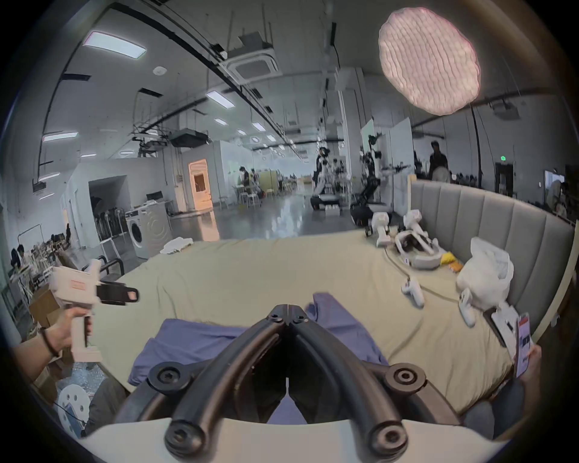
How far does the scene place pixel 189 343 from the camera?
37.9 centimetres

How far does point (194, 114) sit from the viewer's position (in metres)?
5.672

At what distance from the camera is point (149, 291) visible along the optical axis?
628mm

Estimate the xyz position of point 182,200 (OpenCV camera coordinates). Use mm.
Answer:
(-4975, -1462, 6912)

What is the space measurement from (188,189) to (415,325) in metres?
8.533

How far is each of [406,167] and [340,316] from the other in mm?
2863

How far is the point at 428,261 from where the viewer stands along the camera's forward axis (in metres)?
0.563

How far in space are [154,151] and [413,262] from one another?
9.243 metres

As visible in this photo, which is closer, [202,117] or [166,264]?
[166,264]

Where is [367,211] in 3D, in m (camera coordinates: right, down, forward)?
(1.238, -0.325, 2.525)

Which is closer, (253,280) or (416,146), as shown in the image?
(253,280)

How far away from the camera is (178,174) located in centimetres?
656.7

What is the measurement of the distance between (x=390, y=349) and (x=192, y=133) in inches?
307.58

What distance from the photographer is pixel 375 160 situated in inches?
89.49

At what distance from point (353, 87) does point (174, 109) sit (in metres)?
7.402

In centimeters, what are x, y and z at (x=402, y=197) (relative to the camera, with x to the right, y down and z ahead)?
(210.2, -63.3, 270.0)

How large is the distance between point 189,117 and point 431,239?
28.837ft

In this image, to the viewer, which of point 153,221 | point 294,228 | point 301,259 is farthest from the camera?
point 294,228

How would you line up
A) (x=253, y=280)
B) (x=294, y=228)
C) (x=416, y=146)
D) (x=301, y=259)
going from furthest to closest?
(x=416, y=146), (x=294, y=228), (x=301, y=259), (x=253, y=280)

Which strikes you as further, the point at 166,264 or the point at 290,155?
the point at 290,155

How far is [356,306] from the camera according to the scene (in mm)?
493

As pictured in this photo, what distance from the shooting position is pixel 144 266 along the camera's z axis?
918mm

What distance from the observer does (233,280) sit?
2.373ft
